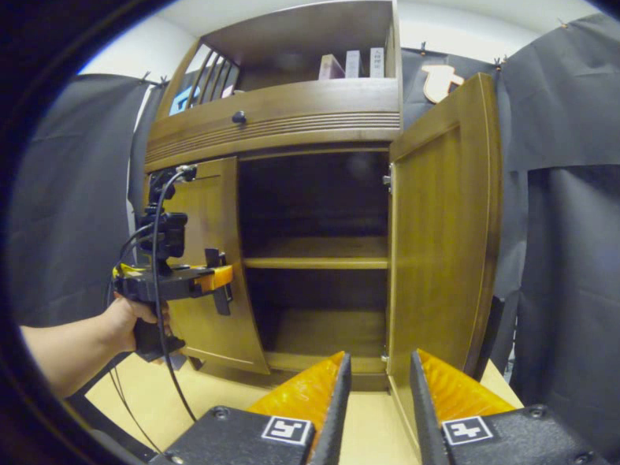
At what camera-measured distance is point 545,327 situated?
52.3cm

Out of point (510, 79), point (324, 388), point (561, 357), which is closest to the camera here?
point (324, 388)

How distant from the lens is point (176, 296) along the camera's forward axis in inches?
11.59

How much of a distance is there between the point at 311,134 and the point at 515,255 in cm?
97.5

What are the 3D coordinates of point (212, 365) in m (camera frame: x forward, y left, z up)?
(0.654, 0.339, -0.442)

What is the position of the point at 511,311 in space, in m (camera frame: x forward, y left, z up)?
(0.795, -0.864, -0.390)

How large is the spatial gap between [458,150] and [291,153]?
12.86 inches

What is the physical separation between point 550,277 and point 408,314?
699mm

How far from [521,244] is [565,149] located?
1.692 feet

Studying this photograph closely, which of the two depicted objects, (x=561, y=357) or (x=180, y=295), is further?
(x=561, y=357)

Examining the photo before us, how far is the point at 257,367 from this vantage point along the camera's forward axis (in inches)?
20.10

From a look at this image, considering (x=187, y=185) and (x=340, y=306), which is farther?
(x=340, y=306)

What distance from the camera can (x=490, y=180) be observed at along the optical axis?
109 millimetres

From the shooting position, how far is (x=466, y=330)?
0.438ft

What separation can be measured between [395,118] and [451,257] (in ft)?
1.047

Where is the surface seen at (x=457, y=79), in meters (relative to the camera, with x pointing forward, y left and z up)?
(0.838, -0.604, 0.855)

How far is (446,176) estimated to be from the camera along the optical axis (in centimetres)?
17.2

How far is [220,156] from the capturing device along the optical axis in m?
0.454

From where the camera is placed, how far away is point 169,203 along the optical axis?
0.498 meters

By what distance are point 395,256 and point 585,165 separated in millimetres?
663

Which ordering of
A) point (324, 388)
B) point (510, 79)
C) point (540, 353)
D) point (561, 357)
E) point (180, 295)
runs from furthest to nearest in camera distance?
point (510, 79), point (540, 353), point (561, 357), point (180, 295), point (324, 388)

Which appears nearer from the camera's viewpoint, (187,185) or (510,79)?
(187,185)

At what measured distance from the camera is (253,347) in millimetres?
501
